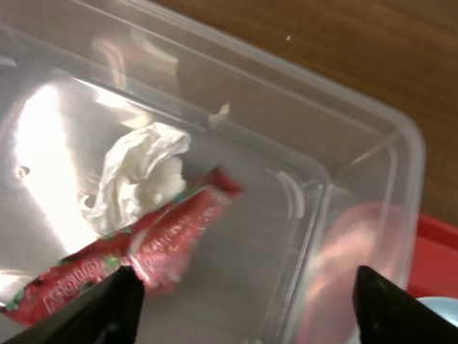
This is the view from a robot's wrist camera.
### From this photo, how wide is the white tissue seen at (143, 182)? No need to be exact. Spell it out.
five centimetres

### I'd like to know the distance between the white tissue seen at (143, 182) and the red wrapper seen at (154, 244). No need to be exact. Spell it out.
four centimetres

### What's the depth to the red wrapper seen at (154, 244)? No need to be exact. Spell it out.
nineteen centimetres

